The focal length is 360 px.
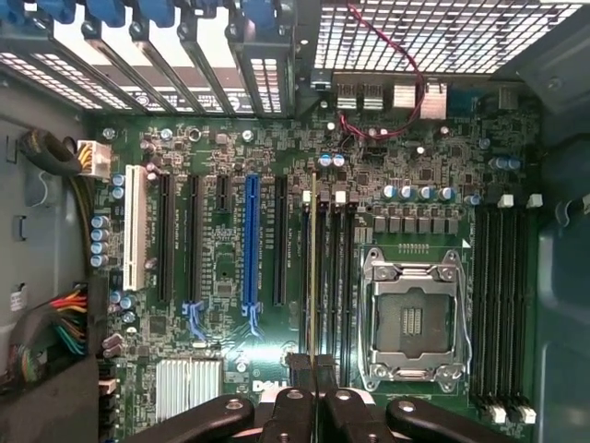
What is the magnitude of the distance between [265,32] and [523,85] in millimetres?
187

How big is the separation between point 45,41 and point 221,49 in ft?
0.25

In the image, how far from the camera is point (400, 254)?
0.26 meters

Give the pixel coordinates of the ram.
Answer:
(313, 268)

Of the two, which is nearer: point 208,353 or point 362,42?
point 362,42

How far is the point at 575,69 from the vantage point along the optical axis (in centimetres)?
18.2

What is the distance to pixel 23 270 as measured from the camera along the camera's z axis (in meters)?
0.21

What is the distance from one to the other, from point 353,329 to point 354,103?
15.9 centimetres

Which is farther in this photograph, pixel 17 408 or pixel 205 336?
pixel 205 336

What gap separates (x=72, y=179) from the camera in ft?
0.80

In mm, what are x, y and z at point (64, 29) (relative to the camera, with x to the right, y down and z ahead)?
(-99, -84, 154)

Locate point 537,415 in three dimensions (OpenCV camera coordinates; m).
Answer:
(0.176, 0.137, 0.259)

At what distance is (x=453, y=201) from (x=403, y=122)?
68 mm

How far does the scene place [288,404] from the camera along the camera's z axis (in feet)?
0.30

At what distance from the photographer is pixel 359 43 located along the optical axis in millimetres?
192

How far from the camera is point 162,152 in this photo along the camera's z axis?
10.36 inches

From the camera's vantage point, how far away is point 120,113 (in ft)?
0.84

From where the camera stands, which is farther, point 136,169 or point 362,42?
point 136,169

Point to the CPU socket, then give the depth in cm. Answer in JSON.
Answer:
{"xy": [410, 317], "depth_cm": 26.1}
